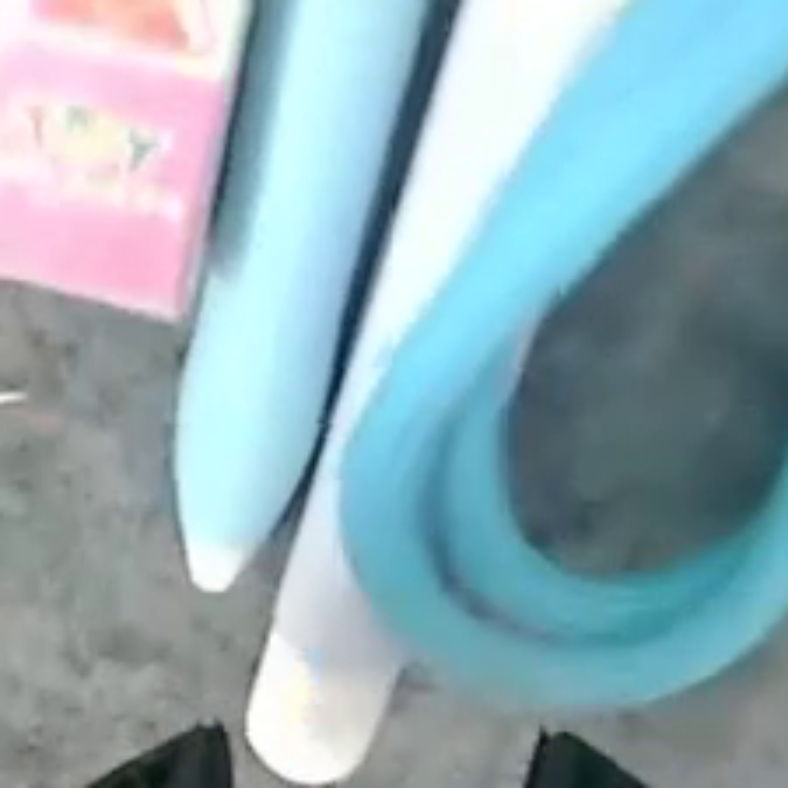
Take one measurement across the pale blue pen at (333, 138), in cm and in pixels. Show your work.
Physical span ≈ 1.1 cm
Edge pixels: (236, 119), (390, 150)
Span in the image = √((390 − 236)² + (150 − 119)²) = 157 px
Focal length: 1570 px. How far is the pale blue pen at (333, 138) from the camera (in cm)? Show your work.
Depth = focal length × physical span ÷ span in the image = 1570 × 1.1 ÷ 157 = 11.0 cm
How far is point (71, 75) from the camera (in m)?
0.104
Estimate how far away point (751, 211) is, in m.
0.119
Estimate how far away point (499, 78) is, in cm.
10.9
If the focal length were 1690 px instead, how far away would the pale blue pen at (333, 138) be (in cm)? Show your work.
Depth = focal length × physical span ÷ span in the image = 1690 × 1.1 ÷ 157 = 11.8 cm
